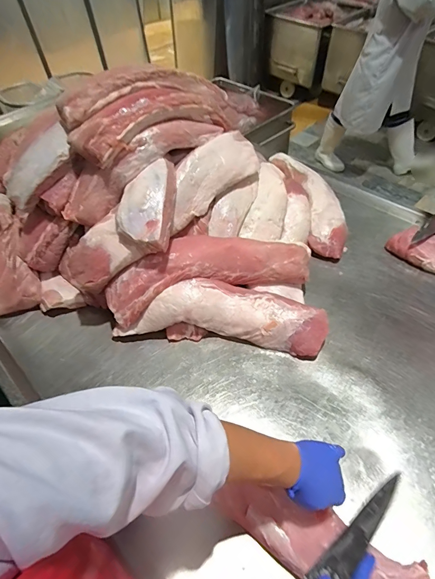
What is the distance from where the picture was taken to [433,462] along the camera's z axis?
0.627 metres

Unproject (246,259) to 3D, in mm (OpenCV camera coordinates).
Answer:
(68, -71, 824)

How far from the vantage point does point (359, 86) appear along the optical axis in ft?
6.827

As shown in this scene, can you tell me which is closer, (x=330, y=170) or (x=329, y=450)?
(x=329, y=450)

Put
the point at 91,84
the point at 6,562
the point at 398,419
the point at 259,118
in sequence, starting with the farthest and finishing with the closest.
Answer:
the point at 259,118
the point at 91,84
the point at 398,419
the point at 6,562

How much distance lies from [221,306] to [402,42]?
6.523ft

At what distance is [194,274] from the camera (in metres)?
0.798

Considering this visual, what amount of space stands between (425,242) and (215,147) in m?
0.596

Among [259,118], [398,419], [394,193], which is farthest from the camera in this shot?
[394,193]

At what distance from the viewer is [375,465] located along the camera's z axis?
2.069ft

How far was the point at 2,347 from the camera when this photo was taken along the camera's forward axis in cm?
81.9

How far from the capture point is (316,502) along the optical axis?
49.2 centimetres

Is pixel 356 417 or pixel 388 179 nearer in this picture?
pixel 356 417

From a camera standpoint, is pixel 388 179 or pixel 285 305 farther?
pixel 388 179

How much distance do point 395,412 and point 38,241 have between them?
2.888ft

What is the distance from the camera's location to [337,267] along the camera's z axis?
0.952 meters

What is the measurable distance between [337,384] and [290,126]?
5.262ft

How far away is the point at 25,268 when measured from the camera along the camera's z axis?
86.3 cm

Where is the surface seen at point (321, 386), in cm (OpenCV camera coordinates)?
(22.0, 20.5, 73.6)

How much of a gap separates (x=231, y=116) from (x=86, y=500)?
1.943 meters

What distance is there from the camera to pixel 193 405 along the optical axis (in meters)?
0.417

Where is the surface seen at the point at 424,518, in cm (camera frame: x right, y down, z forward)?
(34.3, 37.9, 57.7)

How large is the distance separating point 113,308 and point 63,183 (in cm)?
32.0
